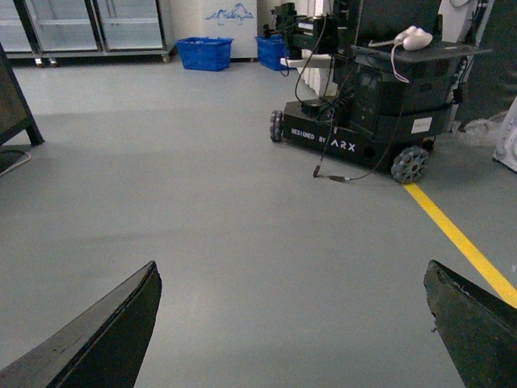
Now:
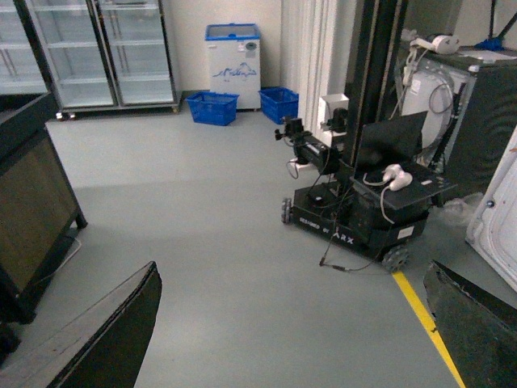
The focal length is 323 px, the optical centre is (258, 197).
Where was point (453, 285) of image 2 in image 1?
on the gripper
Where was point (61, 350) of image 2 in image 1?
on the gripper
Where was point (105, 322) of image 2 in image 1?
on the gripper
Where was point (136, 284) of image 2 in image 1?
on the gripper
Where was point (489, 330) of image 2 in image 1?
on the gripper
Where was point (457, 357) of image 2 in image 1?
on the gripper
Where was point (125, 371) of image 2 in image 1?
on the gripper
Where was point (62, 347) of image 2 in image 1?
on the gripper
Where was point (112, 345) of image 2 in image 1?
on the gripper
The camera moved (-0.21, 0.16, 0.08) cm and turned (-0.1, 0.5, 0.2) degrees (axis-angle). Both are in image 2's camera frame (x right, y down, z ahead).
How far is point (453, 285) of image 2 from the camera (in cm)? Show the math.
Same point in image 1: it moves with the camera, so can't triangulate
Depth by eye ~ 8.6 cm
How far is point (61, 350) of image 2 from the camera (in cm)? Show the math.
Same point in image 1: it moves with the camera, so can't triangulate
Depth by eye ~ 6.5 cm
